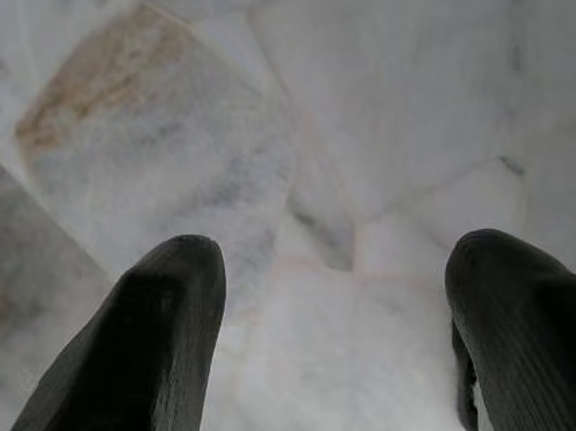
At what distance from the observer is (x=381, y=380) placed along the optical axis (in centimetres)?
67.1

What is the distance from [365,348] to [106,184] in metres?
0.415

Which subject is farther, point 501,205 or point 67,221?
point 67,221

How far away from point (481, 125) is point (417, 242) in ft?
0.535

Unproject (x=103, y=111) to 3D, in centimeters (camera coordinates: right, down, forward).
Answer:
(-25.8, -14.5, 77.1)

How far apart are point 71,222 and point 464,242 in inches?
29.66

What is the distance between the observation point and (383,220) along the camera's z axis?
26.66 inches

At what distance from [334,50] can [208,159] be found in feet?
0.713

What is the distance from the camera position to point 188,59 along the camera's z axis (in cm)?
74.3

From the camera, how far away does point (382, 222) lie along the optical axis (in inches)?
26.68

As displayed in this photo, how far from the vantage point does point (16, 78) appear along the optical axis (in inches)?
32.20

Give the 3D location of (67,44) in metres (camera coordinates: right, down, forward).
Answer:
(-0.319, -0.247, 0.797)

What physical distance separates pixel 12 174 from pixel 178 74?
296 millimetres

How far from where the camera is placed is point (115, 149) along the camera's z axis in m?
0.762

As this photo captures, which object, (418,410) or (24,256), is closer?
(418,410)

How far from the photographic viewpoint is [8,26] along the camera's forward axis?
82.8 centimetres

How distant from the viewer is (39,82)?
806 mm

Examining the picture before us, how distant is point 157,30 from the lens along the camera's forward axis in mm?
758

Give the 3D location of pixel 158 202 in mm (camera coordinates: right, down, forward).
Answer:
(-174, -17, 743)

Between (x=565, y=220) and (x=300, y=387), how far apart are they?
15.01 inches
